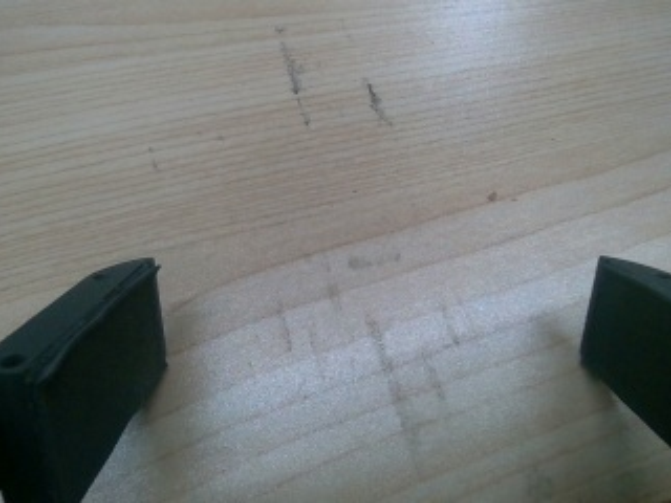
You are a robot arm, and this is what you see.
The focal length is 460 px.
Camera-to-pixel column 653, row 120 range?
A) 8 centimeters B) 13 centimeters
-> B
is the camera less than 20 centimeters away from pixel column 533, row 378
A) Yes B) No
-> A
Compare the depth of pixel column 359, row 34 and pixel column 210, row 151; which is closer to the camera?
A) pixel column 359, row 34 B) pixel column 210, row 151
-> B
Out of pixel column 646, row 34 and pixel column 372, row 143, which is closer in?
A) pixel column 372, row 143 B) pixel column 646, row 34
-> A
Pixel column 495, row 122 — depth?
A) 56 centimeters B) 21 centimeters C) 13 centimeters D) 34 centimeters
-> C
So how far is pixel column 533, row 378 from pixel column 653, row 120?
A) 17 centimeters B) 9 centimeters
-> B
